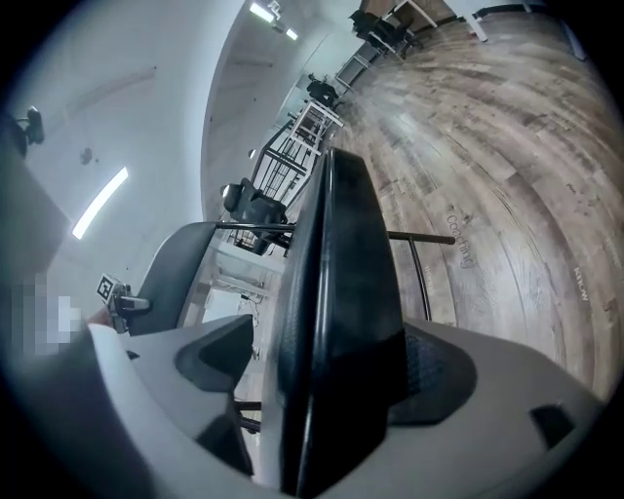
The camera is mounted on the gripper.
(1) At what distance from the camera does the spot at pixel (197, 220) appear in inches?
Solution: 172.5 inches
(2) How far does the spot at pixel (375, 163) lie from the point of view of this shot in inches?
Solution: 38.7 inches
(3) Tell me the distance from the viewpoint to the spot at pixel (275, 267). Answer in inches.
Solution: 30.2 inches
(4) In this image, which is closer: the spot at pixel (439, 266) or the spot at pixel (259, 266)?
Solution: The spot at pixel (439, 266)
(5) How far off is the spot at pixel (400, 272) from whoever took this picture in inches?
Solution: 21.7 inches
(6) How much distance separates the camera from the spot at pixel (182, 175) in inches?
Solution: 107.5 inches
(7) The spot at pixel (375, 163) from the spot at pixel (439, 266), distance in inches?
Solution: 35.4 inches
